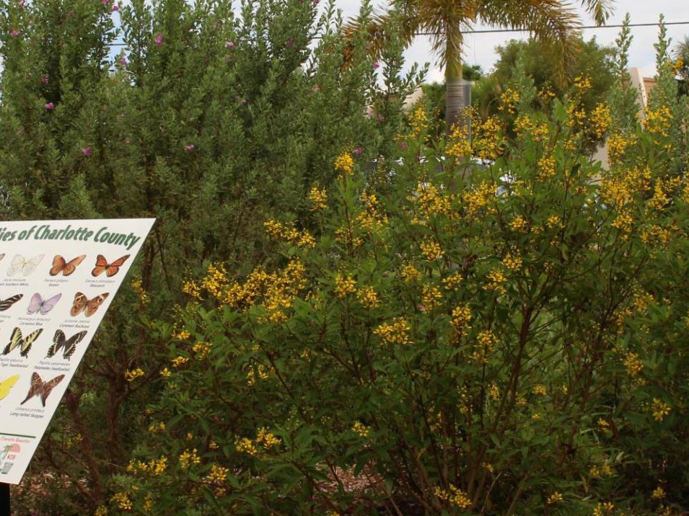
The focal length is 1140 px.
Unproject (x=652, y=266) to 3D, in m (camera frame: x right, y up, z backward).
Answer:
(0.84, -0.02, -3.09)

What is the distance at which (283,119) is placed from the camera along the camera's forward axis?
512 centimetres

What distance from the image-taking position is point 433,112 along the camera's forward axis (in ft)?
12.9

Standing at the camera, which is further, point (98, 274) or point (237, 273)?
point (237, 273)

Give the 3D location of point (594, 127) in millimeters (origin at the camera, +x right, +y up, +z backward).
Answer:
(752, 394, -3414)

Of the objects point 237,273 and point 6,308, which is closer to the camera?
point 6,308

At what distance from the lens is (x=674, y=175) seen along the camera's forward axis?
4.45 meters

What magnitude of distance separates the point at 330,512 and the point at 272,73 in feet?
8.24

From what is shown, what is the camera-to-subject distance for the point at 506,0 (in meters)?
19.6

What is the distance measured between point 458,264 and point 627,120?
171cm

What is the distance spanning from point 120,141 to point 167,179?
10.9 inches

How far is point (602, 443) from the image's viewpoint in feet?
12.5

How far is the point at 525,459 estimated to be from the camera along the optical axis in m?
3.06

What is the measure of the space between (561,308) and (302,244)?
0.83m

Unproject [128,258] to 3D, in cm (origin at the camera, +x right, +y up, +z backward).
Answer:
(-61, 0, -323)

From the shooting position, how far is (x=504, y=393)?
10.4 ft

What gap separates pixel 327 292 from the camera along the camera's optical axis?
10.2ft

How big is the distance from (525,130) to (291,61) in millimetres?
2503

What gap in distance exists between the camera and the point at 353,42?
5701mm

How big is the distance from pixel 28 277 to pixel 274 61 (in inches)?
88.6
